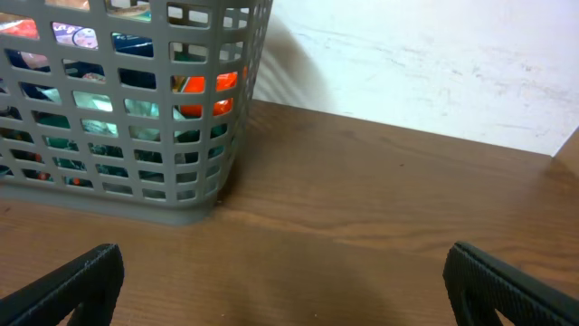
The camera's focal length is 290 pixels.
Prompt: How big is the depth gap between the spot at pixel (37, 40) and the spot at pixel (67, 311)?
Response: 11.2 cm

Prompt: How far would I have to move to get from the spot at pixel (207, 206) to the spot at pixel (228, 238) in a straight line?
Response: 4.1 cm

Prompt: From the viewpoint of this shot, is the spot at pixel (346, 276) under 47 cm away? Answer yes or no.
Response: yes

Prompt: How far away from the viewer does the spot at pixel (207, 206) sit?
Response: 31.8 cm

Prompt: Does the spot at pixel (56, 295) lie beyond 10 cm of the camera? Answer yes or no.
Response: no

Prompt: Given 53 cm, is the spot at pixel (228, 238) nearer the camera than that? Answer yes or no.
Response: yes

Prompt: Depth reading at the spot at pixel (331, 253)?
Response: 31.5 cm

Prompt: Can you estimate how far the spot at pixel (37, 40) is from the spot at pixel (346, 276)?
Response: 30.8 cm

